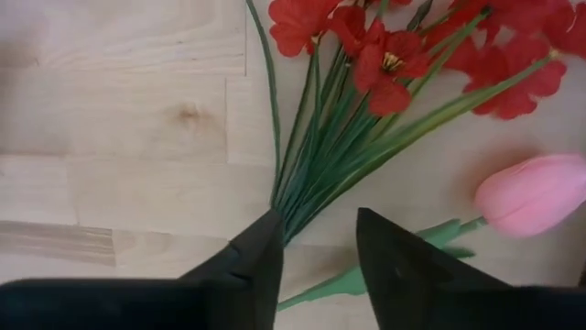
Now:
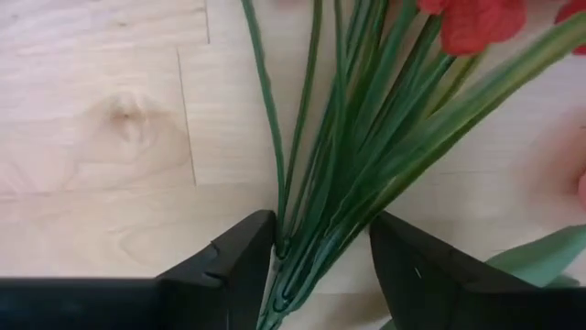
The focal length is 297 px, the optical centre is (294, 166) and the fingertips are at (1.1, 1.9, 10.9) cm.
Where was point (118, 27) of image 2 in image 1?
[191, 60]
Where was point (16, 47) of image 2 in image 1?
[129, 67]
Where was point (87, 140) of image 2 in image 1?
[162, 127]
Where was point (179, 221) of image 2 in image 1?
[214, 185]
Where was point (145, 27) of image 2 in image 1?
[207, 61]
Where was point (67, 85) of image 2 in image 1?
[155, 92]
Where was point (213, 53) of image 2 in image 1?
[247, 82]
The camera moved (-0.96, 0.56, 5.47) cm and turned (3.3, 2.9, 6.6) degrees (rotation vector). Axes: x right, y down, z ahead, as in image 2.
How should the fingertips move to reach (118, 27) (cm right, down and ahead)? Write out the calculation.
In image 1: (191, 60)
Lens distortion: small
Corrected for the turn = (191, 60) rotated by (-3.3, -2.9, -6.6) degrees = (165, 90)
Shift in y = 90 - 27 = 63 px
Pixels from centre = 90 - 166 = -76 px
Depth = (focal length * move down - pixels from centre * move ahead) / shift = (297 * 0.56 - (-76) * 5.47) / 63 = (166.32 - (-415.72)) / 63 = 582.04 / 63 = 9.2 cm
Right of the camera = (x - centre x) * depth / focal length = (118 - 294) * 9.2 / 297 = -5.5 cm
Down from the camera = (y - centre y) * depth / focal length = (27 - 166) * 9.2 / 297 = -4.3 cm
From the fingertips = (right, down, depth) - fingertips = (-5.5, -4.3, 9.2) - (1.1, 1.9, 10.9) = (-6.6, -6.2, -1.7) cm
Would closing now pinch that exact spot? no
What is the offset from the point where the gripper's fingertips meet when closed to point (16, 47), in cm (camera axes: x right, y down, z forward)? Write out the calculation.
In image 1: (129, 67)
Lens distortion: small
Corrected for the turn = (129, 67) rotated by (-3.3, -2.9, -6.6) degrees = (102, 104)
Shift in x = 102 - 16 = 86 px
Pixels from centre = 102 - 294 = -192 px
Depth = (focal length * move right - pixels from centre * move ahead) / shift = (297 * (-0.96) - (-192) * 5.47) / 86 = (-285.12 - (-1050.24)) / 86 = 765.12 / 86 = 8.9 cm
Right of the camera = (x - centre x) * depth / focal length = (16 - 294) * 8.9 / 297 = -8.3 cm
Down from the camera = (y - centre y) * depth / focal length = (47 - 166) * 8.9 / 297 = -3.6 cm
From the fingertips = (right, down, depth) - fingertips = (-8.3, -3.6, 8.9) - (1.1, 1.9, 10.9) = (-9.4, -5.5, -2.0) cm
Would closing now pinch that exact spot? no
